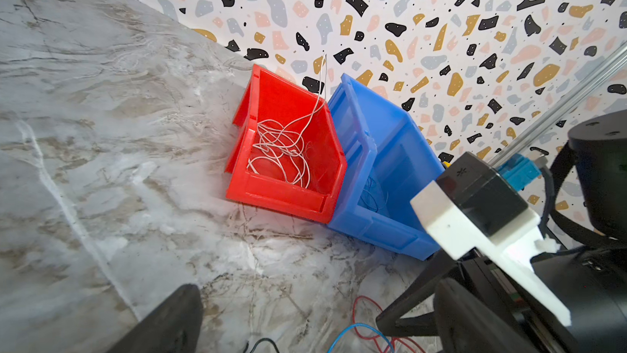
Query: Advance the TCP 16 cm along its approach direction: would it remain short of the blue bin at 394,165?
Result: yep
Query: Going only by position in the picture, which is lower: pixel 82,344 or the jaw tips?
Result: pixel 82,344
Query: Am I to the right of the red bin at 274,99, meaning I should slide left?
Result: yep
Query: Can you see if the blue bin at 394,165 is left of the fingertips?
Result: nope
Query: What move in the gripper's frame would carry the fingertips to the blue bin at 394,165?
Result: 13.6 cm right; 14.1 cm down; 32.7 cm forward
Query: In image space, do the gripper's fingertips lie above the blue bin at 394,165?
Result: nope
